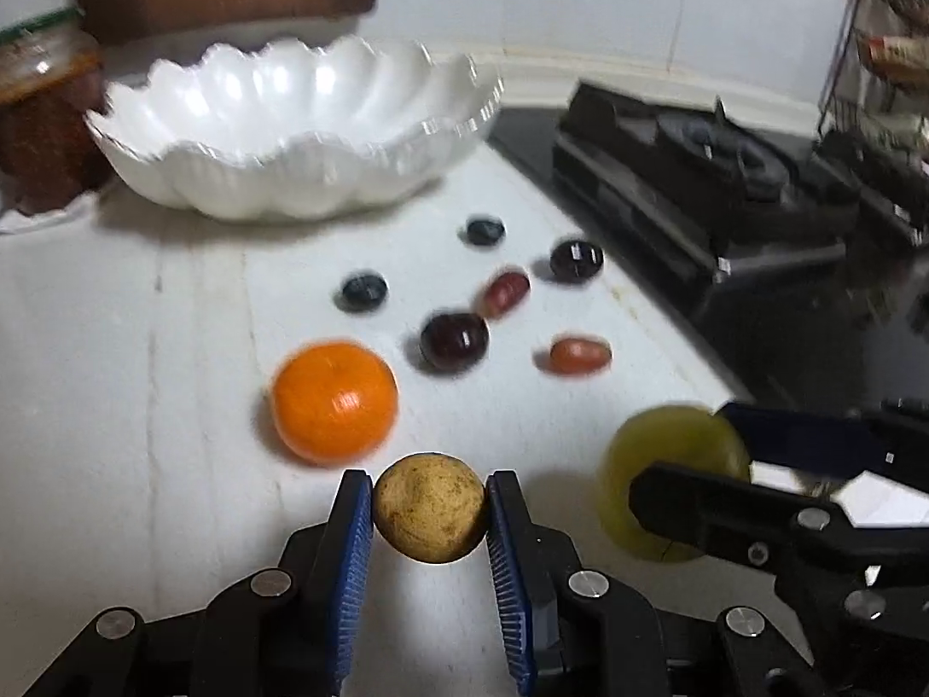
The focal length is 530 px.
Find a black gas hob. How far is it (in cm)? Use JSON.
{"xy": [825, 316], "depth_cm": 27.7}
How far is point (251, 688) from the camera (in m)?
0.056
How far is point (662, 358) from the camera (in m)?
0.240
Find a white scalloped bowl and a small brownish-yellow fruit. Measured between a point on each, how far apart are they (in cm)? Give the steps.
White scalloped bowl: pixel (209, 151), depth ≈ 21.6 cm
Small brownish-yellow fruit: pixel (426, 497), depth ≈ 10.9 cm
Difference in the image plane ≈ 16.0 cm
Depth difference = 21.6 − 10.9 = 10.7 cm
Distance = √(difference in the image plane² + depth difference²) = √(16.0² + 10.7²) = 19.2 cm
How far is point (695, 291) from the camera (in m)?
0.277
